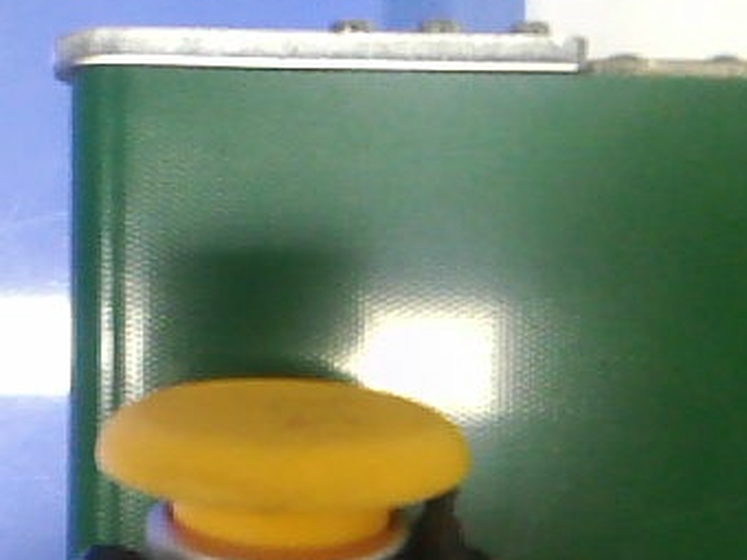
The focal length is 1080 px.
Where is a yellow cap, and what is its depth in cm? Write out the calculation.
Position in the image: (273, 468)
Edge pixels: (102, 469), (466, 469)
Apparent size = 466 - 102 = 364 px
Physical size ~ 4.0 cm
Depth = focal length * physical size / apparent size = 1080 * 4.0 / 364 = 11.9 cm
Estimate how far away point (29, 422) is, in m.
0.230
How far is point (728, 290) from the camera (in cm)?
15.9
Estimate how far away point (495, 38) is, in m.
0.159
